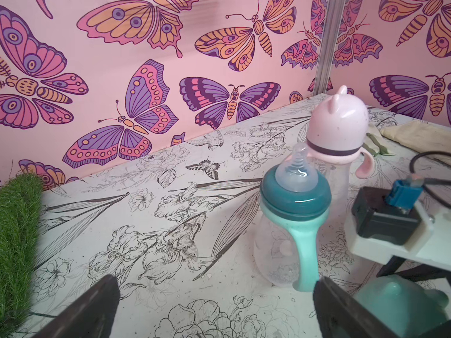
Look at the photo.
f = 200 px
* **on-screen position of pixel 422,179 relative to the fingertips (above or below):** above
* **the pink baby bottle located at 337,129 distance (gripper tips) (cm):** 22.9
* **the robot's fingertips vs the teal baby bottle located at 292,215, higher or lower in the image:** lower
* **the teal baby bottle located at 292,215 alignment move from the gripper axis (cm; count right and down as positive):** [6.9, 2.6]
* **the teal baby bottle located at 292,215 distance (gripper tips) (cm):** 11.2
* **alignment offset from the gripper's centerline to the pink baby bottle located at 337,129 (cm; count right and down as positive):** [14.5, -2.5]
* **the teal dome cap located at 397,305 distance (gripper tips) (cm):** 20.1
